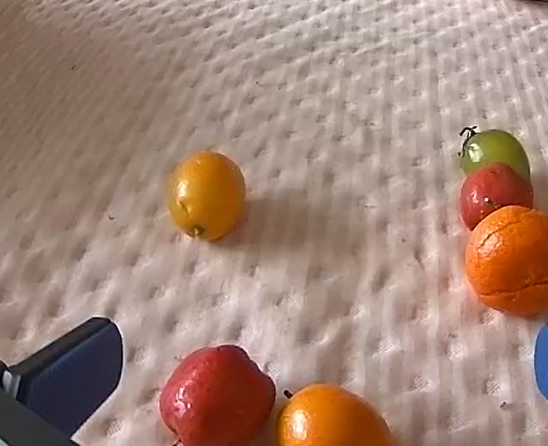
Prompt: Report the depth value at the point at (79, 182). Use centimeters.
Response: Around 29.6 centimeters.

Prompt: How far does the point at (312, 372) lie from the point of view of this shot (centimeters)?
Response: Around 21.4 centimeters.

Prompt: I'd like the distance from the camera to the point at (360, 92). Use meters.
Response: Around 0.340 meters.

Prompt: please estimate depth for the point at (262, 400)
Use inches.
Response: Around 7.4 inches.

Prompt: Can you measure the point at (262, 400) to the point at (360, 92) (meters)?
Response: Around 0.202 meters.

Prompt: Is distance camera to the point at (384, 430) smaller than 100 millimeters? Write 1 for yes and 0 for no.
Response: 0

